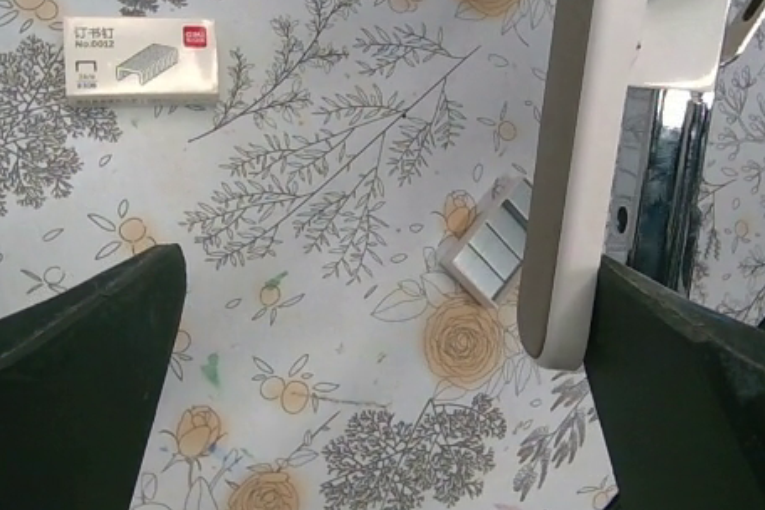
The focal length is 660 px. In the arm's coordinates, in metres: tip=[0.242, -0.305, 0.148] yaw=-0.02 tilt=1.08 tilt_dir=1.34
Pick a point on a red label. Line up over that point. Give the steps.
Red label: pixel (192, 32)
Going straight down, the gripper lands at: (267, 276)
Error right in the picture: about -0.036 m
Error up in the picture: about 0.090 m
Picture right, in the arm's axes = (cos(yaw), sin(yaw)) = (cos(-0.02), sin(-0.02)) = (1.000, -0.020)
Picture up, in the arm's axes = (-sin(yaw), cos(yaw)) = (0.020, 1.000)
Move = error right * picture right + error up * picture up = -0.036 * (1.000, -0.020) + 0.090 * (0.020, 1.000) = (-0.034, 0.091) m
Target = tip + move = (0.242, -0.305) + (-0.034, 0.091) = (0.208, -0.214) m
Length of the move = sqrt((-0.034)^2 + 0.091^2) = 0.097 m
Already lined up (within 0.02 m)? 0.097 >= 0.02, so no
